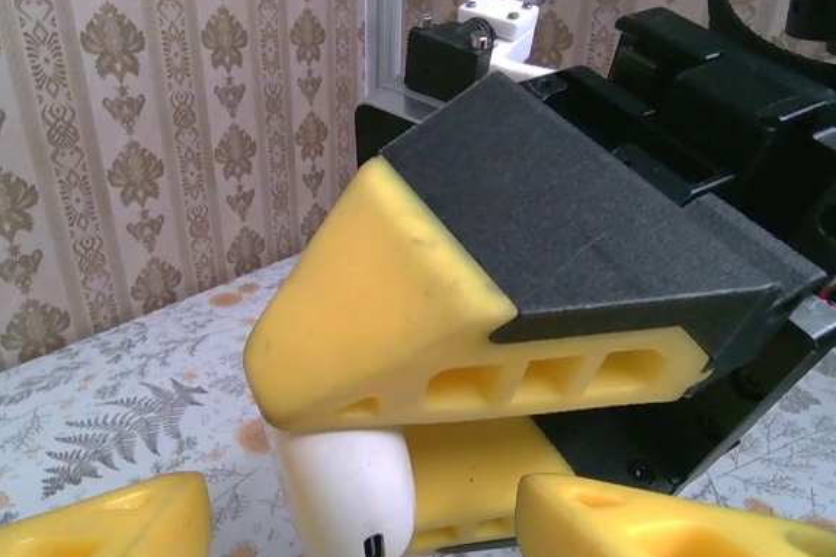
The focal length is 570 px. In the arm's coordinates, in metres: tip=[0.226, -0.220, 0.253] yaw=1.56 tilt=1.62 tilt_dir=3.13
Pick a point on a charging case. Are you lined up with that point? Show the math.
Charging case: pixel (343, 498)
Going straight down, the gripper lands at: (386, 494)
Offset right in the image ≈ -0.007 m
Offset up in the image ≈ -0.009 m
Image right, in the arm's axes = (cos(yaw), sin(yaw)) = (cos(1.56), sin(1.56)) = (0.011, 1.000)
Image up, in the arm's axes = (-sin(yaw), cos(yaw)) = (-1.000, 0.011)
Move = offset right * image right + offset up * image up = -0.007 * (0.011, 1.000) + (-0.009) * (-1.000, 0.011) = (0.009, -0.007) m
Target = tip + move = (0.226, -0.220) + (0.009, -0.007) = (0.235, -0.227) m
Length of the move = sqrt(0.009^2 + (-0.007)^2) = 0.011 m
Lined up (within 0.02 m)? 0.011 < 0.02, so yes
